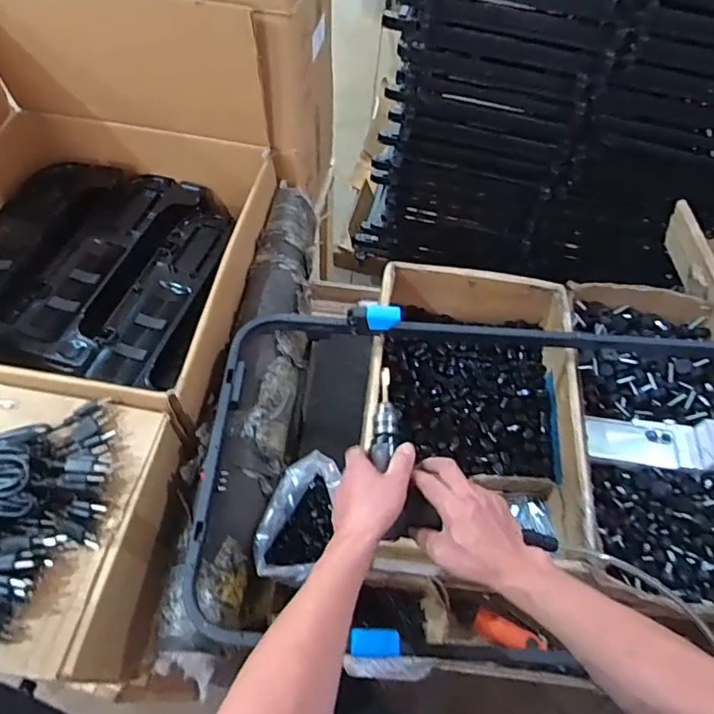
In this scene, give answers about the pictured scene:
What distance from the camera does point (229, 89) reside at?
96.2cm

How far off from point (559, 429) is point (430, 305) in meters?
0.347

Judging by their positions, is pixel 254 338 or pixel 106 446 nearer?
pixel 106 446

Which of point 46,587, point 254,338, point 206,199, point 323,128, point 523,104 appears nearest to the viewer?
point 46,587

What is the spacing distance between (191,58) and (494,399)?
0.823 m

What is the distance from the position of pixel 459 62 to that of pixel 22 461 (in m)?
1.439

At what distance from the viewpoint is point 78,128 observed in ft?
3.845

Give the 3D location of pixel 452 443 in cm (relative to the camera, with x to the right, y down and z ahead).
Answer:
(17.7, 16.0, 99.1)

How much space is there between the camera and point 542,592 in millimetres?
536

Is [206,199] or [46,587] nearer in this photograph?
[46,587]

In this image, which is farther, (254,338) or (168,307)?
(168,307)

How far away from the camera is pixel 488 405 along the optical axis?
1.026m

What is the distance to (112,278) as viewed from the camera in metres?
1.010

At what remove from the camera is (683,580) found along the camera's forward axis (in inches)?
33.25

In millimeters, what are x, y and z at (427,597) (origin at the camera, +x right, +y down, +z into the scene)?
(118, 403, 897)

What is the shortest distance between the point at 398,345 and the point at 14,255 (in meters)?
0.745

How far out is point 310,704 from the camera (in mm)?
469

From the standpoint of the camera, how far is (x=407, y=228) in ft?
6.818

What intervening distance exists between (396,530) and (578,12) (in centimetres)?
131.3

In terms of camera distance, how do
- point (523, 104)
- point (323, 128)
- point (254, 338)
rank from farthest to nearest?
point (523, 104) > point (323, 128) > point (254, 338)

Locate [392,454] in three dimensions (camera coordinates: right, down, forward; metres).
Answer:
(0.044, 0.122, 0.669)

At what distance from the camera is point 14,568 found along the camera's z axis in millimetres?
623

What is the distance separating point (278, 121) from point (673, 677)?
1.023m
